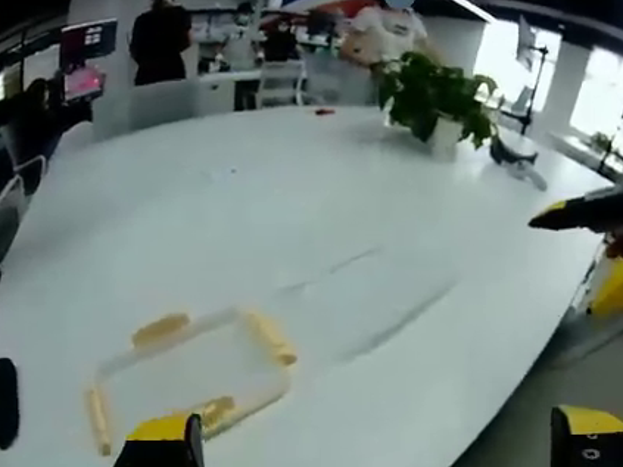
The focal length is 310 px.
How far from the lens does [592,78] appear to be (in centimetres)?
302.6

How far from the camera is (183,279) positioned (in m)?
0.349

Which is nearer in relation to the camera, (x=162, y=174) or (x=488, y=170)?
(x=162, y=174)

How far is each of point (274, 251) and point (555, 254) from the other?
0.487 meters

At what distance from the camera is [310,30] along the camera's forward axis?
3.564 meters

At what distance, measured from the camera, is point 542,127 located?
397.3 centimetres

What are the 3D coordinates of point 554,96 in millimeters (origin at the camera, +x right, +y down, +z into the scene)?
(3819, -2494, 3683)

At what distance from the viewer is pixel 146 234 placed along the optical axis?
1.388 ft

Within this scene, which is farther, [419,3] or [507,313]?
[419,3]

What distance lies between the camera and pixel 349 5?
403.8cm

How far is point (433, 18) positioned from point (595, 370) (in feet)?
22.405

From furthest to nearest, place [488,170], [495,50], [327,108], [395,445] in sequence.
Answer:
1. [495,50]
2. [327,108]
3. [488,170]
4. [395,445]

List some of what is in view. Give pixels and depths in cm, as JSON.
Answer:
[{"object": "big white table", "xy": [339, 224], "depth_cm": 46.3}]

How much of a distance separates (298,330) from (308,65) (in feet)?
9.974

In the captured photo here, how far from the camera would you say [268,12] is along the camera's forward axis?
3.673 meters

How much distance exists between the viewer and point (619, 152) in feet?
7.070

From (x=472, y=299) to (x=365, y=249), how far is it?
0.504 feet

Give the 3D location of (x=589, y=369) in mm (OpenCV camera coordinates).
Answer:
(304, 146, 219)
